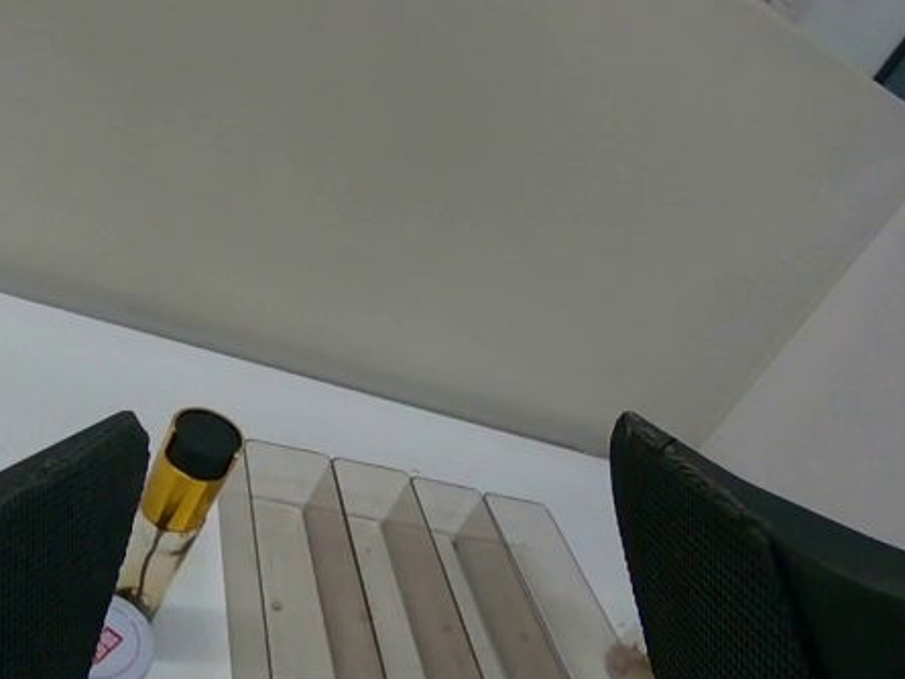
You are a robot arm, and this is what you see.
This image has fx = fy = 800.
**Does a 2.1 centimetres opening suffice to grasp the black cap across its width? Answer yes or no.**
No.

